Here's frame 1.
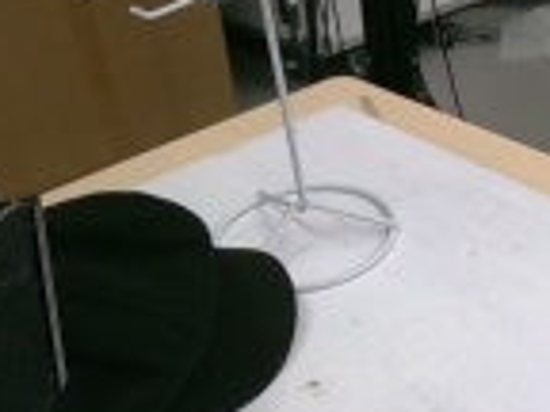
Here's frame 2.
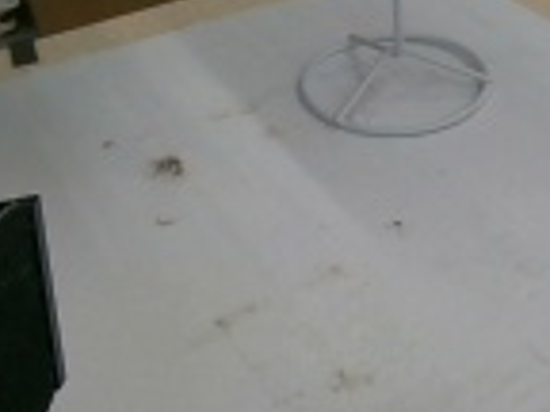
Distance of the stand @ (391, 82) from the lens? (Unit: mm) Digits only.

597

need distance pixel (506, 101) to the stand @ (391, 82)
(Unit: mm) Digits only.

84

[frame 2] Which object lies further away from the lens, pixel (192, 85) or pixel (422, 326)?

pixel (192, 85)

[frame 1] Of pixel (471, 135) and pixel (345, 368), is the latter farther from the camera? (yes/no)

No

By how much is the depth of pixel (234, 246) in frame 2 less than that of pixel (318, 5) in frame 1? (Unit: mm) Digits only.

1139

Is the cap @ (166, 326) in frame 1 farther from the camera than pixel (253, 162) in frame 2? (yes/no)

No

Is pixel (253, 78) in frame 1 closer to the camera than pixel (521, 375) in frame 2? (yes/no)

No

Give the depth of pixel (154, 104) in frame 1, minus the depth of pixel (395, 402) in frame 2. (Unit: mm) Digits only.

1858

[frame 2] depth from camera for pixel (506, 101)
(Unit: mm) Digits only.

565

